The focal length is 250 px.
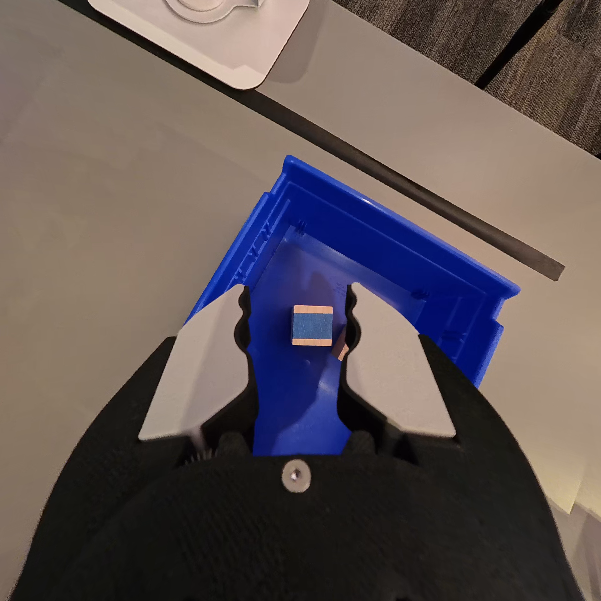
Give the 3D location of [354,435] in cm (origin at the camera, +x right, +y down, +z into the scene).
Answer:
(1.3, 3.3, 6.1)

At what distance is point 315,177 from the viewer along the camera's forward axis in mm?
194

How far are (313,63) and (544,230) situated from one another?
14.06 inches

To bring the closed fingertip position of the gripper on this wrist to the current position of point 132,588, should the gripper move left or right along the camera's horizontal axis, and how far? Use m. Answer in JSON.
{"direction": "left", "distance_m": 0.024}

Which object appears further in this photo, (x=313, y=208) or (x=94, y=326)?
(x=94, y=326)

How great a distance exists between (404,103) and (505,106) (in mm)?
136

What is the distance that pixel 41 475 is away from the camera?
25.3 cm

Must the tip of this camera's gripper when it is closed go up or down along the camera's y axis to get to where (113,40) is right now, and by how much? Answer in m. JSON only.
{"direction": "up", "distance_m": 0.293}

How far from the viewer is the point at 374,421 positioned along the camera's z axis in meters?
0.066

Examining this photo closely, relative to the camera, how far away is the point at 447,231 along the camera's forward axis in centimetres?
30.9

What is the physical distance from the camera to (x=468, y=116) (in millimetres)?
322

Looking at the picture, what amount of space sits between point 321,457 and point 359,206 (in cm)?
18.9

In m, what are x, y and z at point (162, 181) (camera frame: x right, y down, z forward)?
(-0.155, -0.134, 0.284)

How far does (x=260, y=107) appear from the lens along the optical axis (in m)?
0.300

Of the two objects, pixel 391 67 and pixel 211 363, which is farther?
pixel 391 67

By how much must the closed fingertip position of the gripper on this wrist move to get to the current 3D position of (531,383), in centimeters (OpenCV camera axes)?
(28.0, 10.6, 15.9)

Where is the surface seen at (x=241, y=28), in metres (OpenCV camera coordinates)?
(-0.070, -0.323, 0.300)

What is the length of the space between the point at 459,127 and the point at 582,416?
387 mm

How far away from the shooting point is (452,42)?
1147 mm

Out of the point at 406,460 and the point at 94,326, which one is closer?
the point at 406,460

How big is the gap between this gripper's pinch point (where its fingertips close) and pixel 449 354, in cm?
16.7

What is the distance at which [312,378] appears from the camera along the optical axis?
28.1 cm

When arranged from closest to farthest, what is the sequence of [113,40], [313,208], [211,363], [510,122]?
[211,363]
[313,208]
[113,40]
[510,122]

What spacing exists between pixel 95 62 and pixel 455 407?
461mm

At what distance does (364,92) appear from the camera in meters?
0.312

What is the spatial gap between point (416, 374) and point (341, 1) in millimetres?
1721

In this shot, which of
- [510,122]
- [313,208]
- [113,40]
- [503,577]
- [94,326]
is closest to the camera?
[503,577]
